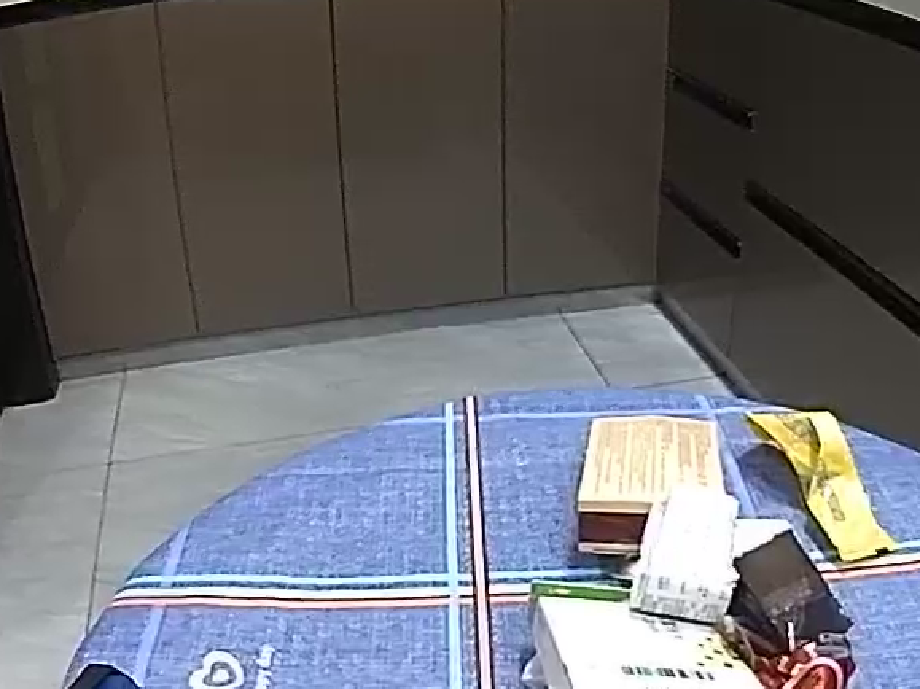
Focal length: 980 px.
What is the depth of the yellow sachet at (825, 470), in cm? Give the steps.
True size ≈ 9.7 cm
Endpoints: (786, 412), (880, 553)
Size in pixels = √((880 - 786)² + (553 - 412)²) = 169 px
Distance from the camera = focal length · true size / size in pixels = 980 · 9.7 / 169 = 56.2 cm
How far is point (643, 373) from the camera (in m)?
1.83
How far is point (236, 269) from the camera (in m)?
1.81
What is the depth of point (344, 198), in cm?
179.5
